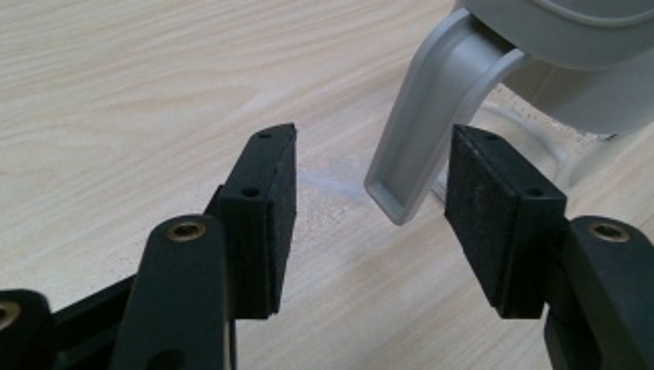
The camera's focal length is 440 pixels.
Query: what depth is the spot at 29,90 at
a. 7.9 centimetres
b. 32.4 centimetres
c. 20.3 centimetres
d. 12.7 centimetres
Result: c
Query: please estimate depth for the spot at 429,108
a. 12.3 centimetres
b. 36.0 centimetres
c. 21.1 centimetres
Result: a
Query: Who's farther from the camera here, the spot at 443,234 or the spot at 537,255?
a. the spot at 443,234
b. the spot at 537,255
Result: a
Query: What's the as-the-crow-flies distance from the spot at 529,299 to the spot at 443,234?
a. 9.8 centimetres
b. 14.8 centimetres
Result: a
